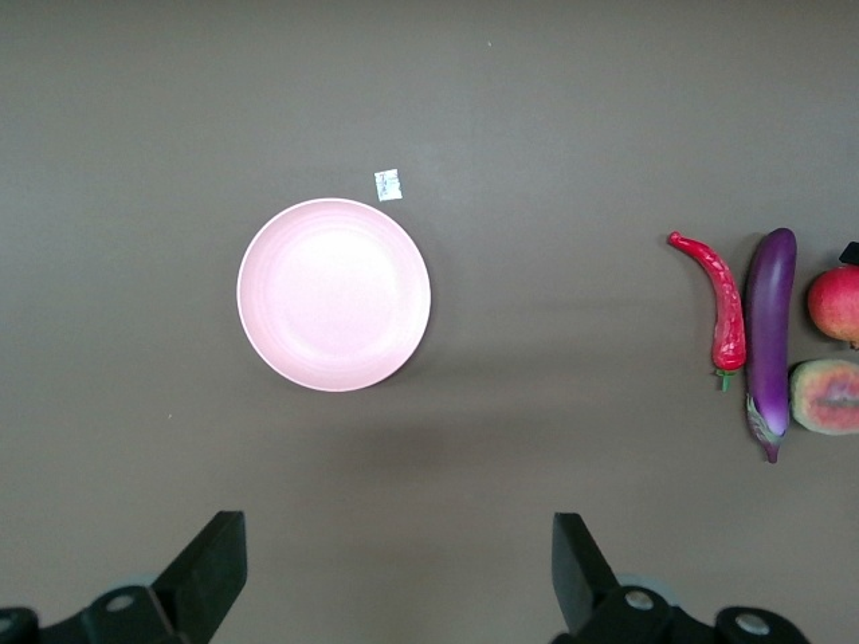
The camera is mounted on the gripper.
<question>How big is the eggplant at 768,285 along its longest side?</question>
<answer>It comes to about 9.2 inches.</answer>
<question>Is the pink plate at 332,289 small enough across to fit a 10 inches opening? (yes/no)</question>
<answer>yes</answer>
<question>Range to the small white tag at 389,191?</question>
<answer>Depth: 21.2 inches.</answer>
